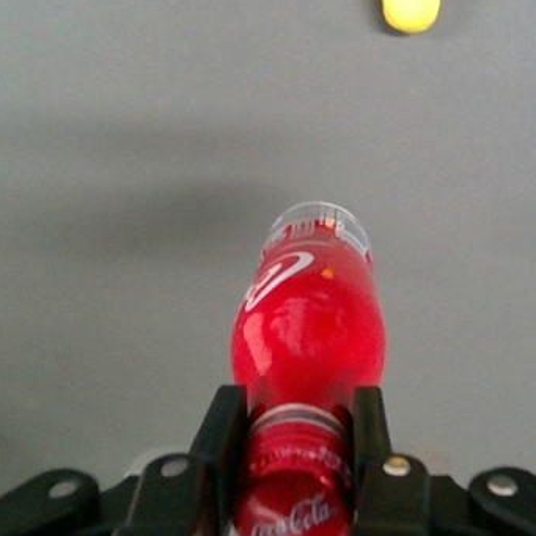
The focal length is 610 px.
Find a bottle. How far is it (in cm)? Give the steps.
Position in the image: (310, 329)
Edge pixels: (242, 384), (376, 384)
Apparent size = 376 − 242 = 134 px
Actual size ≈ 3.8 cm
Distance from the camera = focal length × actual size ÷ apparent size = 610 × 3.8 ÷ 134 = 17.3 cm
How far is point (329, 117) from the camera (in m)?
0.524
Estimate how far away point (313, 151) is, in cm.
53.5
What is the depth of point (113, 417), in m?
0.637
